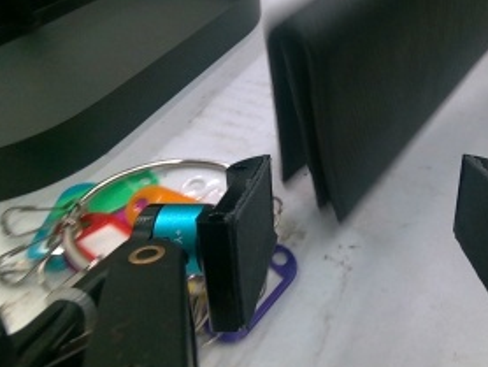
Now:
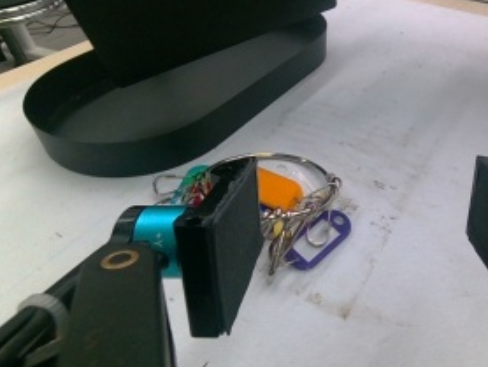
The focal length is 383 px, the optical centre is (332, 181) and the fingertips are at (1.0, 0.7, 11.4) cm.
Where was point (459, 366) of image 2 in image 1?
out of view
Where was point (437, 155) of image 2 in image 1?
[406, 150]
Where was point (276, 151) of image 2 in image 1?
[190, 157]
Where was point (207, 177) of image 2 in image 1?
[84, 208]
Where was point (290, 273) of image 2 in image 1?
[212, 350]
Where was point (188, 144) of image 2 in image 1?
[69, 148]
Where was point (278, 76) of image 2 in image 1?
[201, 42]
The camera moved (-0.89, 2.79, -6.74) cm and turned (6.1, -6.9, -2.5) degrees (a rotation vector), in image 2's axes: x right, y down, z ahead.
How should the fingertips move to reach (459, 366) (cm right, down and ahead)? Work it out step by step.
Same point in image 1: out of view, so can't triangulate
Depth by eye: about 17.7 cm
Right of the camera = (x - centre x) * depth / focal length = (459 - 332) * 17.7 / 383 = 5.9 cm
Down from the camera = (y - centre y) * depth / focal length = (366 - 181) * 17.7 / 383 = 8.5 cm
Offset = (right, down, depth) - fingertips = (5.9, 8.5, 17.7) - (1.0, 0.7, 11.4) = (4.9, 7.8, 6.3) cm
Would closing now pinch that exact spot? no
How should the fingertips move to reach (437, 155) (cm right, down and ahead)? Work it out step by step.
Same point in image 1: (406, 150)
Lens distortion: small
With the camera's turn undone = (406, 150) rotated by (-6.1, 6.9, 2.5) degrees = (455, 195)
Parallax in y = 195 - 155 = 40 px
Pixels from centre = 195 - 181 = 14 px
Depth = (focal length * move down - pixels from centre * move ahead) / parallax = (383 * 2.79 - 14 * (-6.74)) / 40 = (1068.57 - (-94.36)) / 40 = 1162.93 / 40 = 29.1 cm
Right of the camera = (x - centre x) * depth / focal length = (437 - 332) * 29.1 / 383 = 8.0 cm
Down from the camera = (y - centre y) * depth / focal length = (155 - 181) * 29.1 / 383 = -2.0 cm
Offset = (right, down, depth) - fingertips = (8.0, -2.0, 29.1) - (1.0, 0.7, 11.4) = (7.0, -2.7, 17.7) cm
Would closing now pinch that exact spot? no
